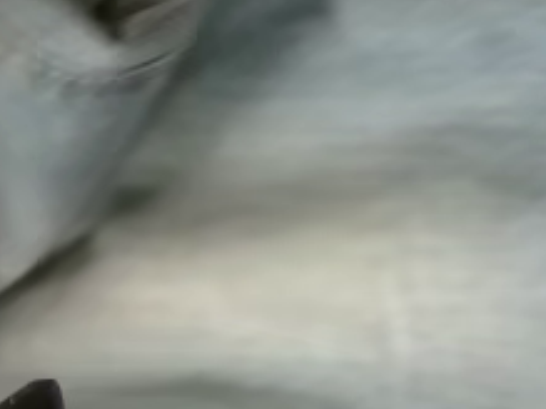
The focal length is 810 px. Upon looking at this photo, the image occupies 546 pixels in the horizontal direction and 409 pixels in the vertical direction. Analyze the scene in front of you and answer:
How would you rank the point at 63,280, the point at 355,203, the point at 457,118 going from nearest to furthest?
the point at 457,118 → the point at 355,203 → the point at 63,280

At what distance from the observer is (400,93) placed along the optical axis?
230 millimetres

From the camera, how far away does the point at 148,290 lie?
0.293 meters

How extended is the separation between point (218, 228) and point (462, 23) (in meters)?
0.106

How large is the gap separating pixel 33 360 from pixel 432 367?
0.154 metres

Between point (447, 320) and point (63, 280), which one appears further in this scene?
point (63, 280)

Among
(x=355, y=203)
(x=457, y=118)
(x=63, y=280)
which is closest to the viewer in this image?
(x=457, y=118)

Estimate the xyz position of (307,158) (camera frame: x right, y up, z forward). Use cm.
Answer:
(1.1, 1.4, 24.9)

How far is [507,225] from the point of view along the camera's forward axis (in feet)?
0.768

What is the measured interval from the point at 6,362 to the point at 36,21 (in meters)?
0.146

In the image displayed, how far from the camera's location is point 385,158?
0.240 metres

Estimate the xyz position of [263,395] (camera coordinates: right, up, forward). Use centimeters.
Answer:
(-0.3, -6.6, 29.3)

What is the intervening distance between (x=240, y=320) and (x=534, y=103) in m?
0.126

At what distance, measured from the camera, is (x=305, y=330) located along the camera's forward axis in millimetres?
275

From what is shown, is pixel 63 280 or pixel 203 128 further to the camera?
pixel 63 280

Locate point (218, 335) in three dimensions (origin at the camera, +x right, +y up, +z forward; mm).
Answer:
(-18, -45, 290)

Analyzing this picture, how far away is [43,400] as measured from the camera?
9.2 centimetres

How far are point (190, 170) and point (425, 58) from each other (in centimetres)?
8.7

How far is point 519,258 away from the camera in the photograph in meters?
0.237

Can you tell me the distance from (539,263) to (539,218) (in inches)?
0.57

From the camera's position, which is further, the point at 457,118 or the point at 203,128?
the point at 203,128

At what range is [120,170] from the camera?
276mm

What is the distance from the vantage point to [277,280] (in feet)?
0.891
